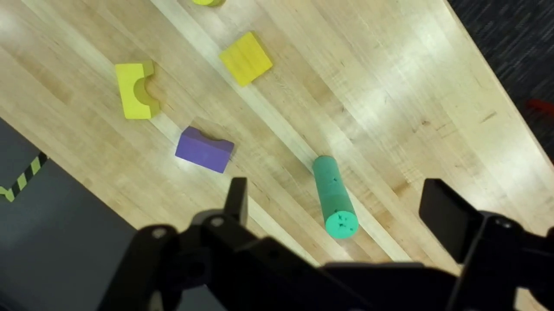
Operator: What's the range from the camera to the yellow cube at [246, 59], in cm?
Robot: 39.7 cm.
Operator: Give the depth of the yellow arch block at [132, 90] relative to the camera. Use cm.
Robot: 43.0 cm.
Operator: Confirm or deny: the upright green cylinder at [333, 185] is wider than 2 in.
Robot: No.
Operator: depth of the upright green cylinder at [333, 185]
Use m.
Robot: 0.409 m.
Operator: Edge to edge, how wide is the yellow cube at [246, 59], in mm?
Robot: 51 mm.
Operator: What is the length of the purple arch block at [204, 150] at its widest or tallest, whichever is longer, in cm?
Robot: 7.7 cm.
